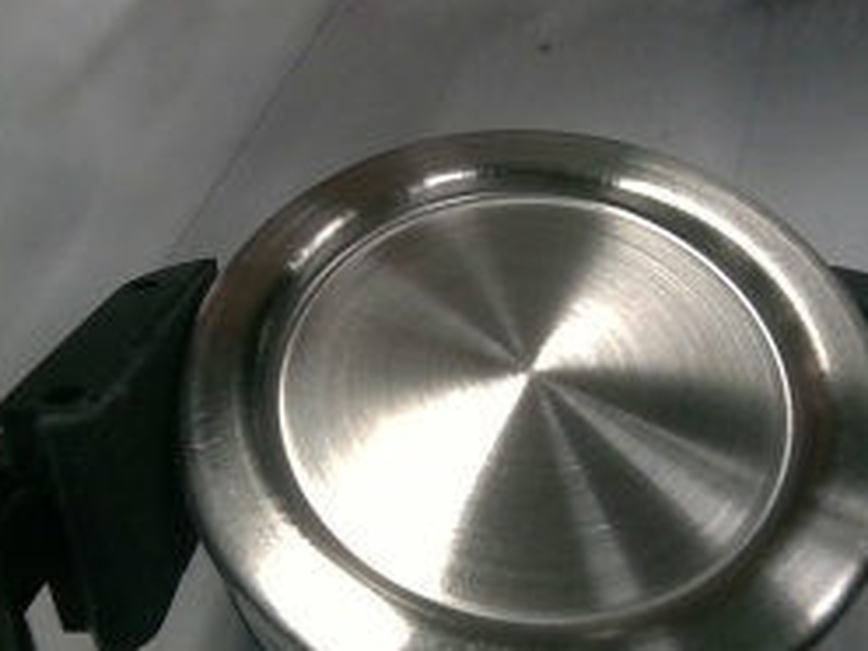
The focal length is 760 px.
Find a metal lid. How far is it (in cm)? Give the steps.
Position in the image: (540, 393)
Edge pixels: (206, 535), (867, 338)
Apparent size = √((867 - 206)² + (535 - 338)²) = 690 px
Real size ≈ 7.1 cm
Depth = focal length · real size / apparent size = 760 · 7.1 / 690 = 7.8 cm
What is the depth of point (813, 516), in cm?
7.2
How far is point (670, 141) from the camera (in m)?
0.144
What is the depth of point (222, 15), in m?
0.162
